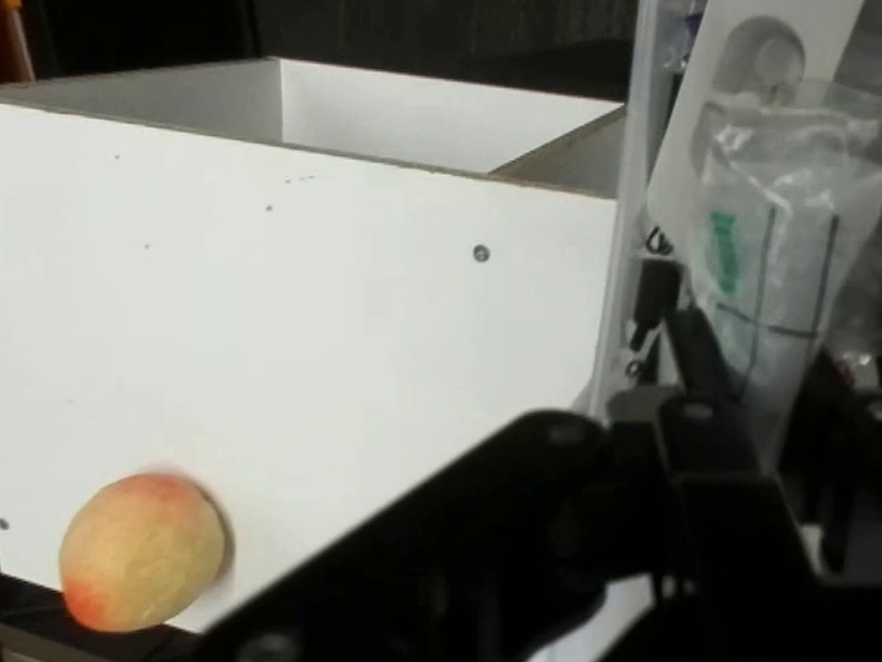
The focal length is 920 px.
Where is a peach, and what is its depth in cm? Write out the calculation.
Position in the image: (145, 536)
Endpoints: (128, 477), (155, 625)
Apparent span = sqrt((155 - 128)^2 + (625 - 477)^2) = 150 px
True span: about 7.4 cm
Depth = focal length * true span / apparent span = 920 * 7.4 / 150 = 45.4 cm
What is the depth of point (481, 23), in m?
1.180
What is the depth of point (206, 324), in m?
0.461
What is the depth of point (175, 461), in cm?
49.5
